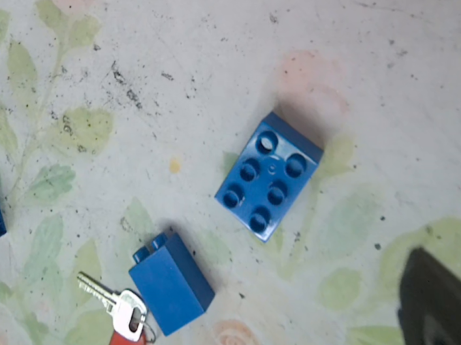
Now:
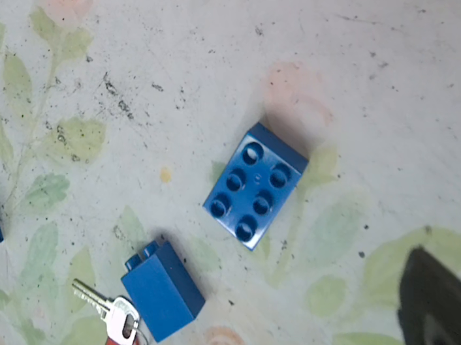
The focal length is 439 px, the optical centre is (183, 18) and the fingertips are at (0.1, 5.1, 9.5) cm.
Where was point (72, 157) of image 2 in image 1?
[78, 148]
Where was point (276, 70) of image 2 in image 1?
[291, 59]
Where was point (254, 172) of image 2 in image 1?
[269, 162]
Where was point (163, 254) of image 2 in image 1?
[172, 246]
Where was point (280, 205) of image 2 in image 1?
[294, 196]
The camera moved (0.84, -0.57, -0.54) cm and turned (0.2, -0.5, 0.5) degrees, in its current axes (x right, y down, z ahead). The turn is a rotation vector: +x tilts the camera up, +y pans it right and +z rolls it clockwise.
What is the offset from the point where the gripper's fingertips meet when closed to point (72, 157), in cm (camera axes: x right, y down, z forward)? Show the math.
In image 1: (78, 148)
Lens distortion: small
With the camera's turn undone = (78, 148) rotated by (-0.2, 0.5, -0.5) degrees = (83, 150)
Disparity in x = 83 - 72 = 11 px
Pixels from centre = 83 - 183 = -100 px
Depth = (focal length * move right - pixels from centre * move ahead) / disparity = (439 * 0.84 - (-100) * (-0.54)) / 11 = (368.76 - 54) / 11 = 314.76 / 11 = 28.6 cm
Right of the camera: about -7.2 cm
Down from the camera: about 8.4 cm
Offset = (right, down, depth) - fingertips = (-7.2, 8.4, 28.6) - (0.1, 5.1, 9.5) = (-7.3, 3.3, 19.1) cm
Would the fingertips close on that exact spot? no
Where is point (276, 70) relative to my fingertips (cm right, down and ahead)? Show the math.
In image 1: (291, 59)
Lens distortion: small
With the camera's turn undone = (291, 59) rotated by (-0.2, 0.5, -0.5) degrees = (295, 60)
Disparity in x = 295 - 276 = 19 px
Pixels from centre = 295 - 183 = 112 px
Depth = (focal length * move right - pixels from centre * move ahead) / disparity = (439 * 0.84 - 112 * (-0.54)) / 19 = (368.76 - (-60.48)) / 19 = 429.24 / 19 = 22.6 cm
Right of the camera: about 4.8 cm
Down from the camera: about 2.5 cm
Offset = (right, down, depth) - fingertips = (4.8, 2.5, 22.6) - (0.1, 5.1, 9.5) = (4.7, -2.6, 13.1) cm
Would the fingertips close on that exact spot? no
